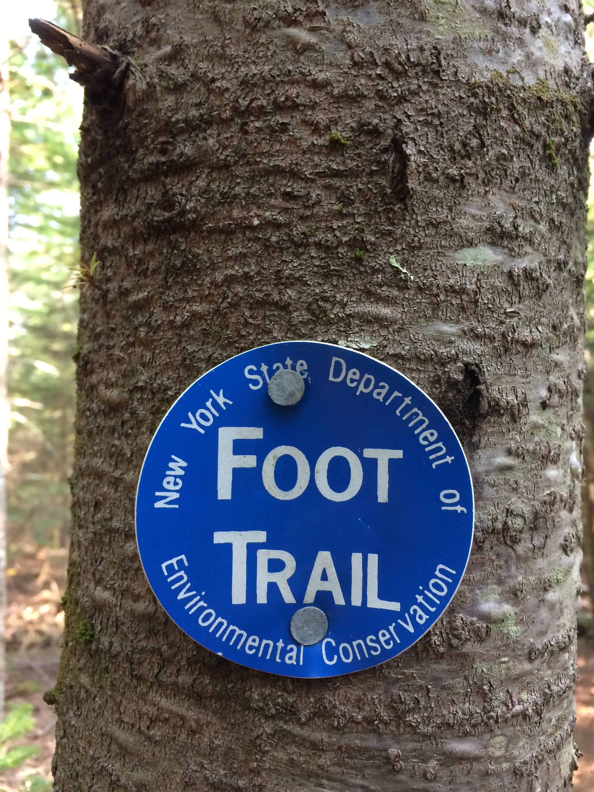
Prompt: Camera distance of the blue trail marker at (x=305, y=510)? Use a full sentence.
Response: The range from the camera to the blue trail marker at (x=305, y=510) is 22 centimetres.

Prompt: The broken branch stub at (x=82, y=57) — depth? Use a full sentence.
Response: The distance between the camera and the broken branch stub at (x=82, y=57) comes out to 24 centimetres.

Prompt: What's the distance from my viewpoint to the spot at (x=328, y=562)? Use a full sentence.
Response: From where the picture was taken, the spot at (x=328, y=562) is about 21 centimetres away.

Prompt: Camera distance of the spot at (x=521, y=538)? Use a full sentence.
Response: The spot at (x=521, y=538) is at a depth of 23 centimetres.

